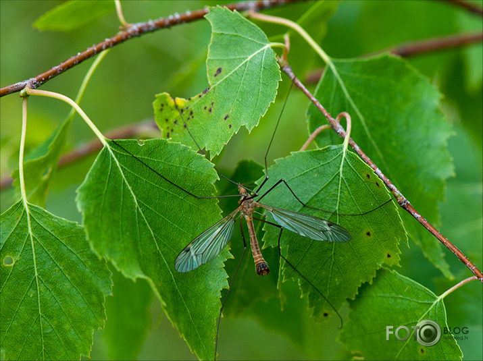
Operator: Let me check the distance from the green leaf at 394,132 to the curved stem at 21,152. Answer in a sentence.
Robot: I get 7.7 cm.
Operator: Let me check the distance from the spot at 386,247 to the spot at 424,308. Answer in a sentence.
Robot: I get 1.5 cm.
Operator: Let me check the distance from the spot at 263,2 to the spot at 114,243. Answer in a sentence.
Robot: I get 8.2 cm.
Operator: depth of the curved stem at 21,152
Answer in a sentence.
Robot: It's roughly 12.5 cm from the lens.
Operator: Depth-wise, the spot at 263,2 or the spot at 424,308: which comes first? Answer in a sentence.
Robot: That's the spot at 424,308.
